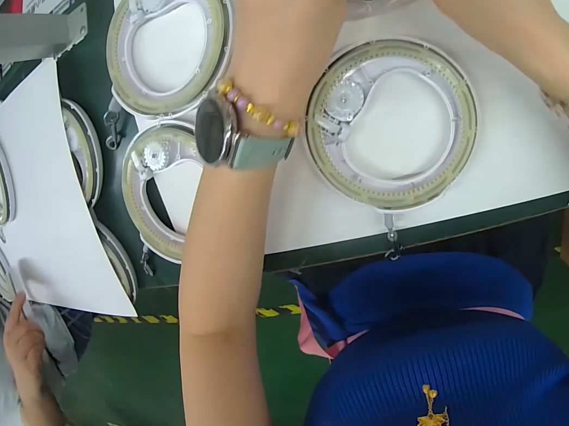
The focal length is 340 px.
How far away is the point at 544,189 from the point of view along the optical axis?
230mm

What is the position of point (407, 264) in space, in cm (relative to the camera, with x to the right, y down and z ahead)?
(14.0, 6.2, 36.8)

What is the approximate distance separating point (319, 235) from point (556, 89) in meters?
0.22

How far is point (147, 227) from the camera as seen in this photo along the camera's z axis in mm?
322

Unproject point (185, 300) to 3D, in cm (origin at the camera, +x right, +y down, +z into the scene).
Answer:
(-7.8, 6.5, 24.2)

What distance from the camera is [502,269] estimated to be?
0.34 meters

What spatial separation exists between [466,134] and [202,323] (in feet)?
0.79

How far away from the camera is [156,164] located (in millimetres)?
287

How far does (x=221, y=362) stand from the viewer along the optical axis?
233 mm

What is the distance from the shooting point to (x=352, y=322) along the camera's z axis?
14.98 inches

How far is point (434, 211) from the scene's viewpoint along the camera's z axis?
0.871 ft

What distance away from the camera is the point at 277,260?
0.33 meters

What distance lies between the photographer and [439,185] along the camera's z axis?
9.23 inches

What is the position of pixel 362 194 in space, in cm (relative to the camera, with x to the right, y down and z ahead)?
(6.0, -1.4, 25.2)
